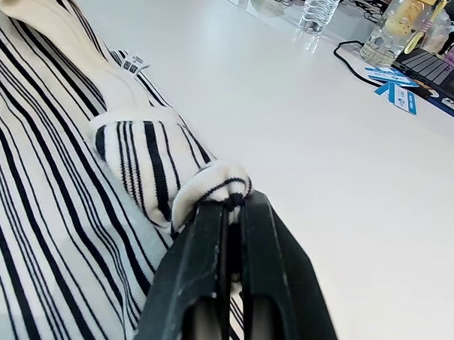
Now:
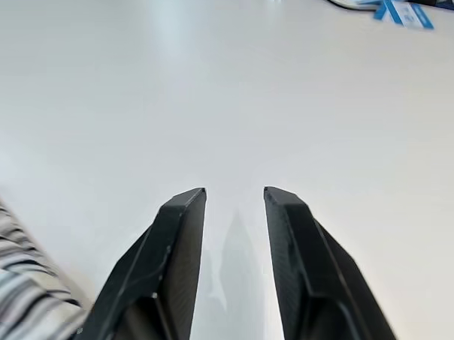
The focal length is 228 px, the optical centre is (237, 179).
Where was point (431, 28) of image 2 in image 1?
[414, 114]
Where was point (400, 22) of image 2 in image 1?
[392, 102]
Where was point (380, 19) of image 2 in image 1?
[379, 94]
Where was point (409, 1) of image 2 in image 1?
[407, 88]
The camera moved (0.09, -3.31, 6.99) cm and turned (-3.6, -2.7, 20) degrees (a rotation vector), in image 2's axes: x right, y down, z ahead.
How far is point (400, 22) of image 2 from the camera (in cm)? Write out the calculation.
In image 1: (392, 102)
Lens distortion: small
Without the rotation = (392, 102) rotated by (3.6, 2.7, -20) degrees = (372, 29)
Parallax in x = 372 - 400 = -28 px
Pixels from centre = 372 - 237 = 135 px
Depth = (focal length · move right - pixels from centre · move ahead) / parallax = (228 · 0.09 - 135 · 6.99) / (-28) = (20.52 - 943.65) / (-28) = -923.13 / (-28) = 33.0 cm
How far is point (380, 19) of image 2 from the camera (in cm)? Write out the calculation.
In image 1: (379, 94)
Lens distortion: small
Without the rotation = (379, 94) rotated by (3.6, 2.7, -20) degrees = (356, 26)
Parallax in x = 356 - 380 = -24 px
Pixels from centre = 356 - 237 = 119 px
Depth = (focal length · move right - pixels from centre · move ahead) / parallax = (228 · 0.09 - 119 · 6.99) / (-24) = (20.52 - 831.81) / (-24) = -811.29 / (-24) = 33.8 cm
